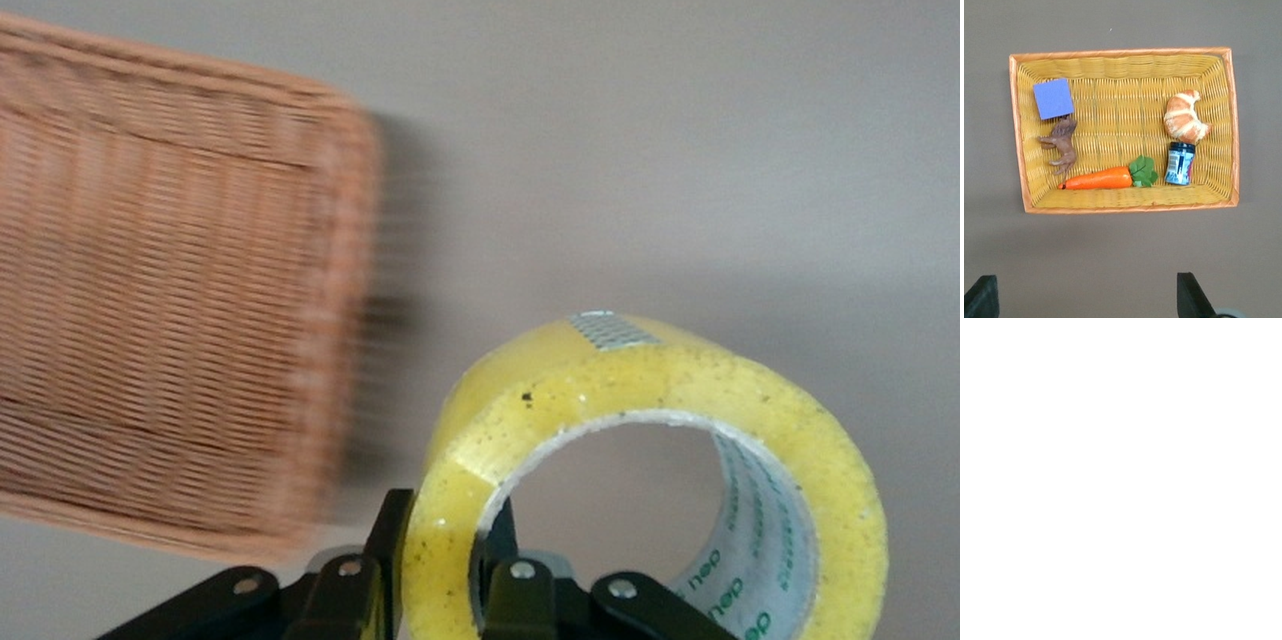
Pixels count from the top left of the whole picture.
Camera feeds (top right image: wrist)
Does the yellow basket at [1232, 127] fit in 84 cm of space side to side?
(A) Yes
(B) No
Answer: A
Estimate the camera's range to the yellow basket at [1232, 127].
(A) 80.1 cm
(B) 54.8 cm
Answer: B
